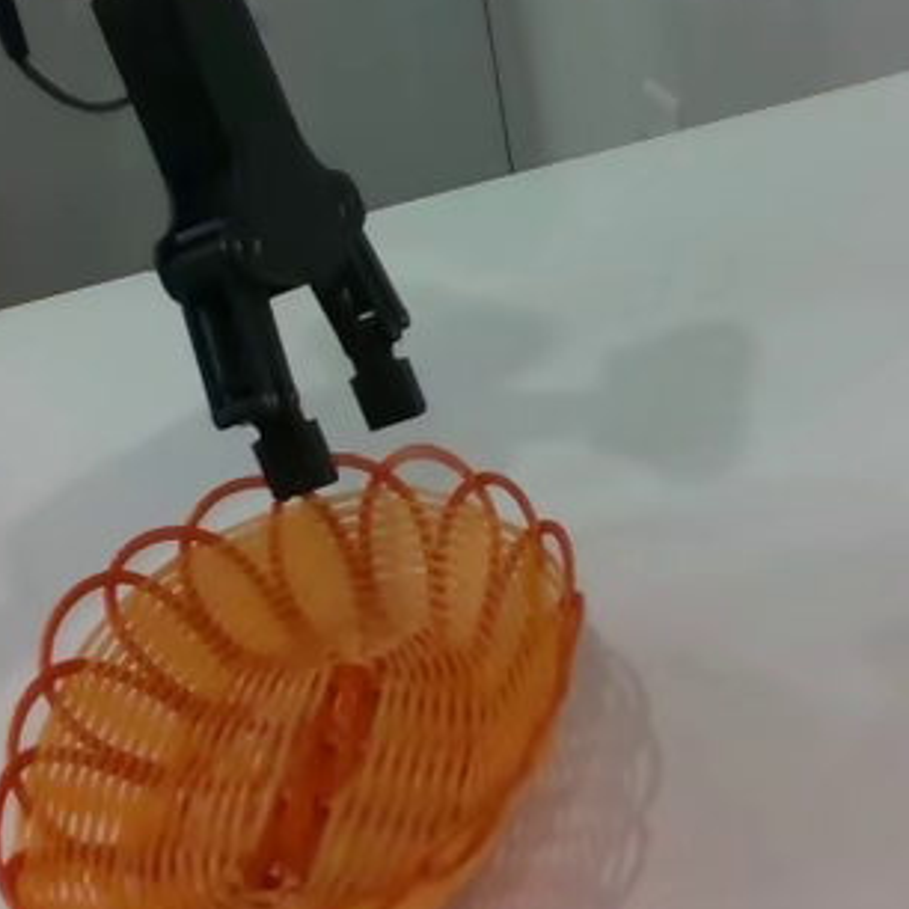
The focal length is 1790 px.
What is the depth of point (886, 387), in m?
0.618
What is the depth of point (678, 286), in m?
0.704
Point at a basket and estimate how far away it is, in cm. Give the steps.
Pixel: (298, 729)
Edges: (31, 689), (568, 689)
Apparent size = 568 - 31 = 537 px
Actual size ≈ 13.7 cm
Depth = focal length · actual size / apparent size = 1790 · 13.7 / 537 = 45.7 cm
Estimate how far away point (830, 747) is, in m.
0.465
